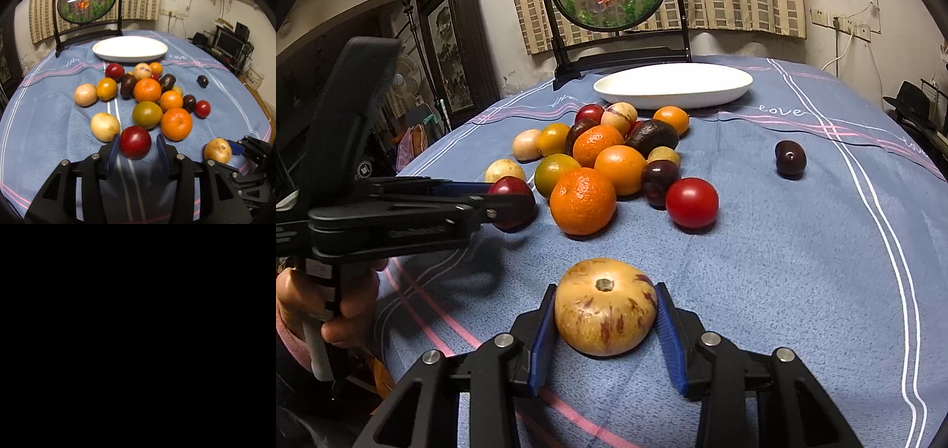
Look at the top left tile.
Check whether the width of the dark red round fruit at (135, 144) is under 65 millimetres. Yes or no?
yes

